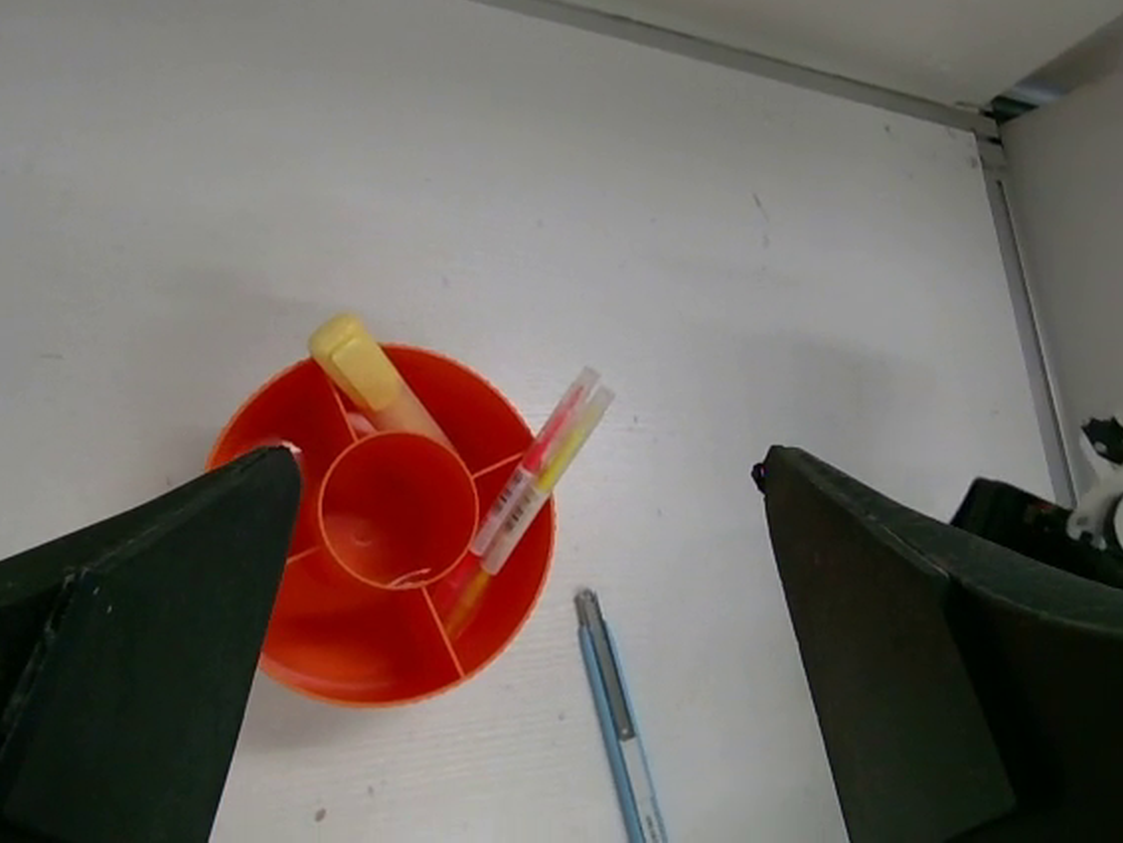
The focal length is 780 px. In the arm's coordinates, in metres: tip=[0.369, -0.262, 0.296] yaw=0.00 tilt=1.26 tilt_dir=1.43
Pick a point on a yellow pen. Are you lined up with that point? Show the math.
Yellow pen: at (549, 462)
Where the gripper would land if lowered straight down: (329, 582)
Gap right in the picture ≈ 0.075 m
Gap up in the picture ≈ 0.044 m
Picture right, in the arm's axes = (cos(yaw), sin(yaw)) = (cos(0.00), sin(0.00)) = (1.000, 0.000)
Picture up, in the arm's axes = (-sin(yaw), cos(yaw)) = (0.000, 1.000)
Move = gap right × picture right + gap up × picture up = 0.075 × (1.000, 0.000) + 0.044 × (0.000, 1.000) = (0.075, 0.044) m
Goal = tip + move = (0.369, -0.262) + (0.075, 0.044) = (0.444, -0.218) m
Length of the move = √(0.075² + 0.044²) = 0.087 m
Lined up (within 0.02 m)? 0.087 ≥ 0.02, so no
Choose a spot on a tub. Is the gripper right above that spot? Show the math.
Tub: at (346, 635)
Where the gripper would land if lowered straight down: (329, 582)
Gap right in the picture ≈ 0.003 m
Gap up in the picture ≈ -0.027 m
Picture right, in the arm's axes = (cos(yaw), sin(yaw)) = (cos(0.00), sin(0.00)) = (1.000, 0.000)
Picture up, in the arm's axes = (-sin(yaw), cos(yaw)) = (0.000, 1.000)
Move = gap right × picture right + gap up × picture up = 0.003 × (1.000, 0.000) + (-0.027) × (0.000, 1.000) = (0.003, -0.027) m
Goal = tip + move = (0.369, -0.262) + (0.003, -0.027) = (0.372, -0.289) m
Length of the move = √(0.003² + (-0.027)²) = 0.027 m
Lined up (within 0.02 m)? 0.027 ≥ 0.02, so no
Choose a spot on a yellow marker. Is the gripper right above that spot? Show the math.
Yellow marker: at (366, 372)
Where the gripper would land if lowered straight down: (329, 582)
Gap right in the picture ≈ -0.006 m (measured parallel to the ground, though from here the point appears right of the landing spot)
Gap up in the picture ≈ 0.074 m
Picture right, in the arm's axes = (cos(yaw), sin(yaw)) = (cos(0.00), sin(0.00)) = (1.000, 0.000)
Picture up, in the arm's axes = (-sin(yaw), cos(yaw)) = (0.000, 1.000)
Move = gap right × picture right + gap up × picture up = -0.006 × (1.000, 0.000) + 0.074 × (0.000, 1.000) = (-0.006, 0.074) m
Goal = tip + move = (0.369, -0.262) + (-0.006, 0.074) = (0.363, -0.188) m
Length of the move = √((-0.006)² + 0.074²) = 0.074 m
Lined up (within 0.02 m)? 0.074 ≥ 0.02, so no
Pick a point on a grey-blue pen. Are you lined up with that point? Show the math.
Grey-blue pen: at (619, 712)
Where the gripper would land if lowered straight down: (329, 582)
Gap right in the picture ≈ 0.160 m
Gap up in the picture ≈ -0.065 m
Picture right, in the arm's axes = (cos(yaw), sin(yaw)) = (cos(0.00), sin(0.00)) = (1.000, 0.000)
Picture up, in the arm's axes = (-sin(yaw), cos(yaw)) = (0.000, 1.000)
Move = gap right × picture right + gap up × picture up = 0.160 × (1.000, 0.000) + (-0.065) × (0.000, 1.000) = (0.160, -0.065) m
Goal = tip + move = (0.369, -0.262) + (0.160, -0.065) = (0.529, -0.327) m
Length of the move = √(0.160² + (-0.065)²) = 0.173 m
Lined up (within 0.02 m)? 0.173 ≥ 0.02, so no
